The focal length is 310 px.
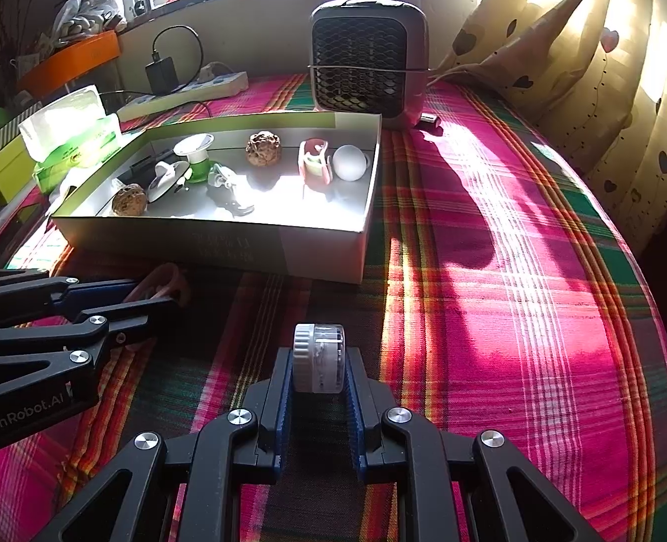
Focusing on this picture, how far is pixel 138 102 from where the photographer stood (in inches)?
16.48

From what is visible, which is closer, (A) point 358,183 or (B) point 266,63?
(A) point 358,183

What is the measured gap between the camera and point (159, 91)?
413 millimetres

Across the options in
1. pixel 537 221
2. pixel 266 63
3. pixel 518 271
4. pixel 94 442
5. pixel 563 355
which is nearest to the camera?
pixel 94 442

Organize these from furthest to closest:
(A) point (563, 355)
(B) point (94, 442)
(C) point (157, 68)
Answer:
(C) point (157, 68) > (A) point (563, 355) > (B) point (94, 442)

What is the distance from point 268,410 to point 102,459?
0.334 ft

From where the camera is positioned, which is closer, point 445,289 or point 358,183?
point 445,289

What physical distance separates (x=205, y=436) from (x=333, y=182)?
18.4cm

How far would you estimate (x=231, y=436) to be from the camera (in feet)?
0.22

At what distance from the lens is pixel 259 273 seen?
0.533 ft

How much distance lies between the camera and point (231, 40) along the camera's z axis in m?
0.47

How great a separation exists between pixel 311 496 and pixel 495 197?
0.731 feet

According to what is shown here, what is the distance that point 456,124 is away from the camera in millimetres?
301

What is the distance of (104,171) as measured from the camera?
0.694 ft

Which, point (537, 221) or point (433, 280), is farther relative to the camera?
point (537, 221)

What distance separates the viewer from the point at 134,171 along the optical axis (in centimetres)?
21.5

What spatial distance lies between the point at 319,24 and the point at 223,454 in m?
0.32

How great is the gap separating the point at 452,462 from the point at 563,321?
0.400 ft

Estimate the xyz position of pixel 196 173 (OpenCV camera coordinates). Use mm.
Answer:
(-110, -80, 224)

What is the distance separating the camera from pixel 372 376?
0.407 ft

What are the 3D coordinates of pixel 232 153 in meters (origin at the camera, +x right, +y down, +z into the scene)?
(-0.091, -0.108, 0.255)

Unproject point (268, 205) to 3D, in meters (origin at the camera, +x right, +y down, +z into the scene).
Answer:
(-0.044, -0.044, 0.200)

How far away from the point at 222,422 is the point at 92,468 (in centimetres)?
9.9
